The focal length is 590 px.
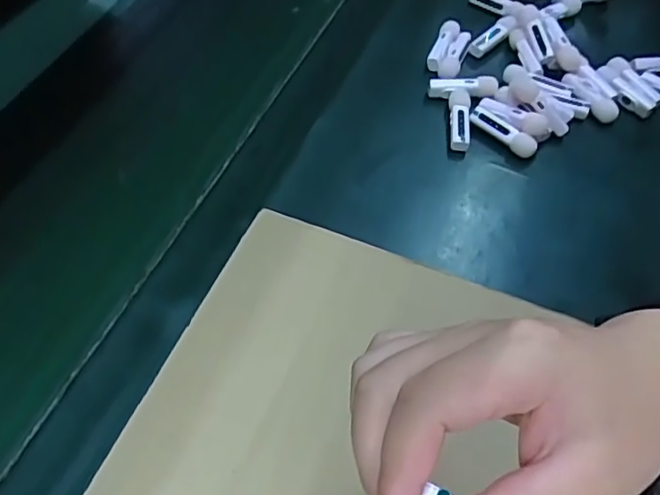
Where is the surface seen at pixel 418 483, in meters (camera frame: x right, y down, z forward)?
(0.026, 0.070, 0.174)

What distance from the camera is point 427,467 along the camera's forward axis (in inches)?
6.88

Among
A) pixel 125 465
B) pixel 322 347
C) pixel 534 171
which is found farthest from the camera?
pixel 534 171

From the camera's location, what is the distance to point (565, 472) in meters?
0.186

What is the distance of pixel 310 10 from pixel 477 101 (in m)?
0.222

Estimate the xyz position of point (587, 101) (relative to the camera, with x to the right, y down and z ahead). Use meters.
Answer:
(0.239, -0.136, 0.549)

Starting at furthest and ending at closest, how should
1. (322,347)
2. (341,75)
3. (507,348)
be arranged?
(341,75) > (322,347) > (507,348)

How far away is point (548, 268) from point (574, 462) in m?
0.289

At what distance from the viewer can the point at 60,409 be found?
392mm

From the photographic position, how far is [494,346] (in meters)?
0.189

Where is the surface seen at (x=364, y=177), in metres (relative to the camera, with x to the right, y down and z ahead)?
(0.029, -0.060, 0.505)

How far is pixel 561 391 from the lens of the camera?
184 mm

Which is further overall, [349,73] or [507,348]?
[349,73]

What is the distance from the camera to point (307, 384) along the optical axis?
1.295 ft

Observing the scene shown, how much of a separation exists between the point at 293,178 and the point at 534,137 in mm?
217

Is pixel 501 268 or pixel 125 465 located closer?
pixel 125 465

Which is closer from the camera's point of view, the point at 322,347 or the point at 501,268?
the point at 322,347

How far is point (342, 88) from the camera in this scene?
568 millimetres

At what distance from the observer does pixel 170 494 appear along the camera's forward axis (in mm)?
340

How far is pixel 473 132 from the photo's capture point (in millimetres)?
534

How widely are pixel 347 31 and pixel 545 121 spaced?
0.762 feet

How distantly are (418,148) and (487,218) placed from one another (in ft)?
0.310

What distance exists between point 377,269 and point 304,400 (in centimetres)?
10.9
